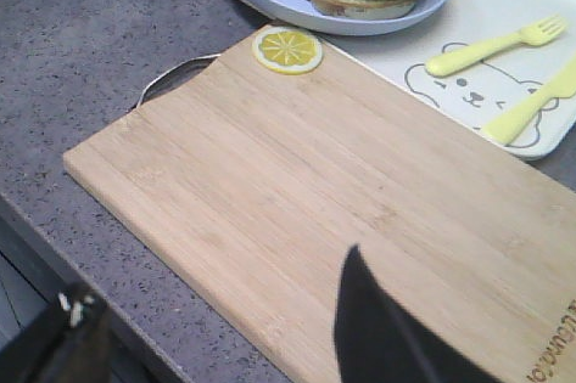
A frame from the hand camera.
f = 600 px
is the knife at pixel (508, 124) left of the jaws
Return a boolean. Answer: false
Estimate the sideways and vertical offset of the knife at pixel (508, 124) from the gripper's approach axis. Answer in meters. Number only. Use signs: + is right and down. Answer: (0.231, 0.070)
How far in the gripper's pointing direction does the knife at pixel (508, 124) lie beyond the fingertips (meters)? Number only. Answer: 0.355
